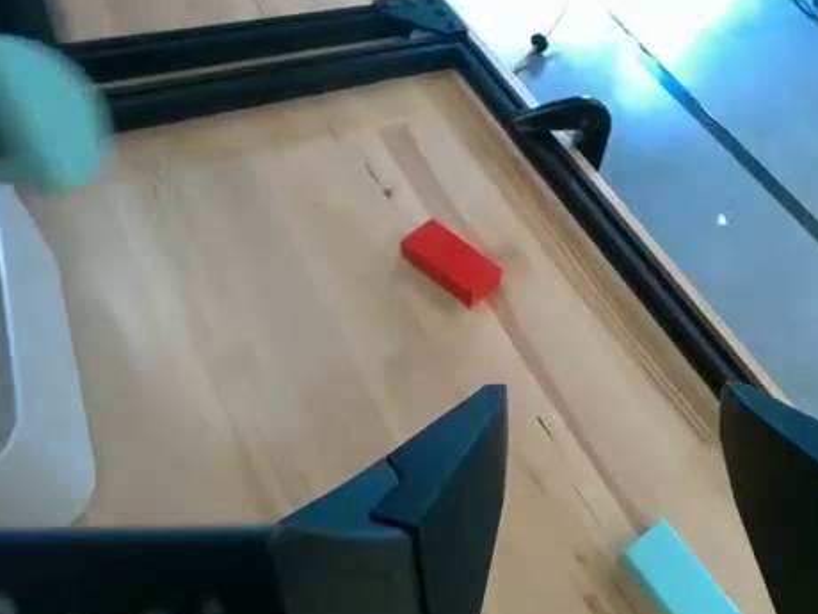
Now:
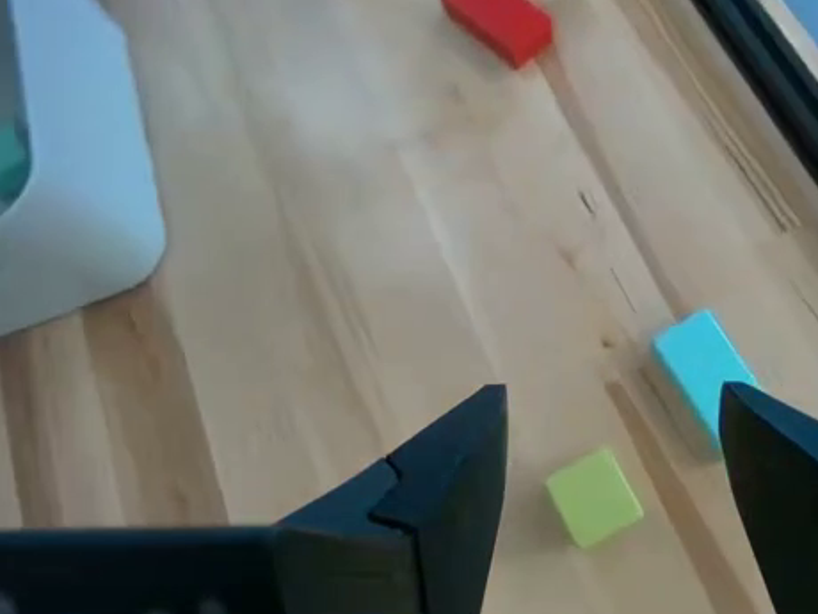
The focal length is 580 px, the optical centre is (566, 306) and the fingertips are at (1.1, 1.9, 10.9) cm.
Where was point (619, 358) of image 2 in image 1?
[592, 570]
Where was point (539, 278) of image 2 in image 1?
[511, 498]
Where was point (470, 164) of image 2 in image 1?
[435, 392]
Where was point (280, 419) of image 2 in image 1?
out of view
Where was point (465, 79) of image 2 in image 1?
[424, 315]
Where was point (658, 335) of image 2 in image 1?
[626, 546]
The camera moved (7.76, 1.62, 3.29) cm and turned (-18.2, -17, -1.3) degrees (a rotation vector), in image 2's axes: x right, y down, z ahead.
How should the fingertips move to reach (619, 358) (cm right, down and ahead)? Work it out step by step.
Same point in image 1: (592, 570)
Lens distortion: small
Corrected for the turn = (592, 570) rotated by (18.2, 17, 1.3) degrees = (759, 379)
Shift in x = 759 - 619 = 140 px
Pixels from centre = 759 - 566 = 193 px
Depth = (focal length × move right - pixels from centre × move ahead) / shift = (580 × 7.76 - 193 × 3.29) / 140 = (4500.8 - 634.97) / 140 = 3865.83 / 140 = 27.6 cm
Right of the camera = (x - centre x) × depth / focal length = (619 - 566) × 27.6 / 580 = 2.5 cm
Down from the camera = (y - centre y) × depth / focal length = (358 - 306) × 27.6 / 580 = 2.5 cm
From the fingertips = (right, down, depth) - fingertips = (2.5, 2.5, 27.6) - (1.1, 1.9, 10.9) = (1.4, 0.6, 16.7) cm
Would the fingertips close on that exact spot? no
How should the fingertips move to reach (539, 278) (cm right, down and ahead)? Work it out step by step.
Same point in image 1: (511, 498)
Lens distortion: small
Corrected for the turn = (511, 498) rotated by (18.2, 17, 1.3) degrees = (683, 308)
Shift in x = 683 - 539 = 144 px
Pixels from centre = 683 - 566 = 117 px
Depth = (focal length × move right - pixels from centre × move ahead) / shift = (580 × 7.76 - 117 × 3.29) / 144 = (4500.8 - 384.93) / 144 = 4115.87 / 144 = 28.6 cm
Right of the camera = (x - centre x) × depth / focal length = (539 - 566) × 28.6 / 580 = -1.3 cm
Down from the camera = (y - centre y) × depth / focal length = (278 - 306) × 28.6 / 580 = -1.4 cm
From the fingertips = (right, down, depth) - fingertips = (-1.3, -1.4, 28.6) - (1.1, 1.9, 10.9) = (-2.4, -3.3, 17.7) cm
Would the fingertips close on that exact spot? no
